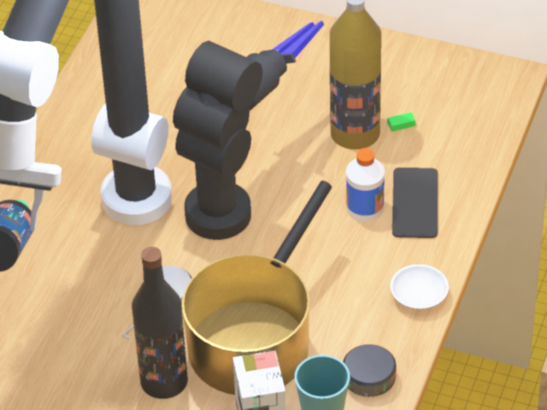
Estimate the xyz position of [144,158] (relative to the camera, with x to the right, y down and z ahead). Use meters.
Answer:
(-0.212, -0.076, 3.530)

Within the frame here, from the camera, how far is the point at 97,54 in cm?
394.5

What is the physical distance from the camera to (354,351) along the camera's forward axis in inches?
134.18

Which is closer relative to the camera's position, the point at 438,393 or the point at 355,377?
the point at 355,377

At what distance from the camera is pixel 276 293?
11.455ft

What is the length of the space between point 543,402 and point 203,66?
966 mm

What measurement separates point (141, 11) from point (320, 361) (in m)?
0.984

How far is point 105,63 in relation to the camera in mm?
3424

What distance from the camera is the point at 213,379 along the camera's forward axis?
339.2 centimetres

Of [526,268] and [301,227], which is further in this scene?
[526,268]

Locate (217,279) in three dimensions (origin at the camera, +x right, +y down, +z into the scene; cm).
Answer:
(-9.0, 12.0, 346.7)

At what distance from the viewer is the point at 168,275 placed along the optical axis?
11.572 ft

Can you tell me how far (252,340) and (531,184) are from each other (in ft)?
2.904

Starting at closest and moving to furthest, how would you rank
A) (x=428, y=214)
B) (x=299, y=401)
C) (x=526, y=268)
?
1. (x=299, y=401)
2. (x=428, y=214)
3. (x=526, y=268)

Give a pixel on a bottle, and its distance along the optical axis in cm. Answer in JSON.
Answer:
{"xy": [159, 331], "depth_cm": 327.7}

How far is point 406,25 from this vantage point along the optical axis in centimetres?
394.9

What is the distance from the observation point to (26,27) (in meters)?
3.065

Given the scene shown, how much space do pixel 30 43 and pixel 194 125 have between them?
47.2cm
